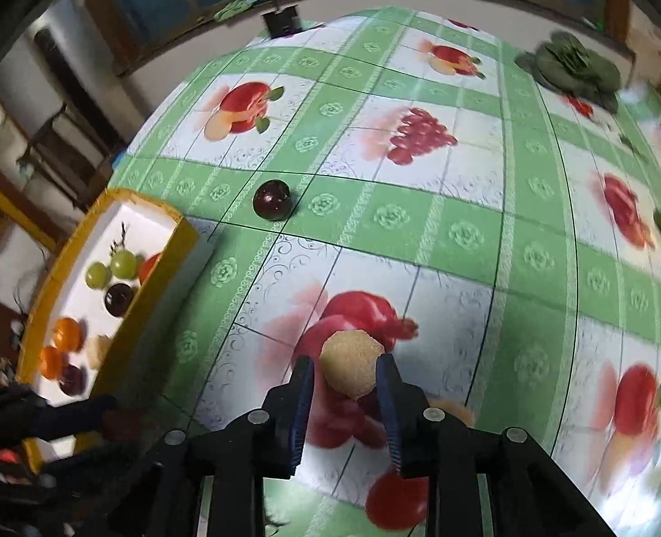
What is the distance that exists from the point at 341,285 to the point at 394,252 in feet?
0.12

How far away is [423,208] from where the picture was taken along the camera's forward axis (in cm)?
17.7

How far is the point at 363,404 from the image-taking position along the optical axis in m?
0.13

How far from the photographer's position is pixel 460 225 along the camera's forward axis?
0.17 meters

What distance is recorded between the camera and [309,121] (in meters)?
0.25

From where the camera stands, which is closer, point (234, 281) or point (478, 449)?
point (478, 449)

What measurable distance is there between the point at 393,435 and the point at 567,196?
0.22m

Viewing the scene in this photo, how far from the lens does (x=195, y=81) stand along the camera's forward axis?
0.983ft

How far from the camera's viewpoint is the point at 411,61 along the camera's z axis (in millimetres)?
276

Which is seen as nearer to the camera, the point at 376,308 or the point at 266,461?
the point at 266,461

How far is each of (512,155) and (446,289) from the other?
14.6 centimetres

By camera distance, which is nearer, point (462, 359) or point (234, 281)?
point (462, 359)

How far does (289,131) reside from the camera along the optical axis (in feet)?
0.82

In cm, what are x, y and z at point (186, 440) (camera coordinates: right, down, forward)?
(-4.2, 4.8, 6.2)

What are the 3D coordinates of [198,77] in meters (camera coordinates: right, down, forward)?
(-0.191, -0.278, 0.302)

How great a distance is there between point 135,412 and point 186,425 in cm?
5.4

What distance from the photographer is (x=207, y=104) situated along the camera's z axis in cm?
27.0

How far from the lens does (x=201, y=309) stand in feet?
0.58

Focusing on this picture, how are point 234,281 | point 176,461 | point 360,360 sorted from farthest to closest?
point 234,281 > point 360,360 > point 176,461

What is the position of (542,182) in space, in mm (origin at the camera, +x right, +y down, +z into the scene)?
(166, -73, 169)

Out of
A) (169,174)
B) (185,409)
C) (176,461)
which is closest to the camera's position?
(176,461)

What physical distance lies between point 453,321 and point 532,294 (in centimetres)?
5.4

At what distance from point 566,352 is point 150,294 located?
252 mm
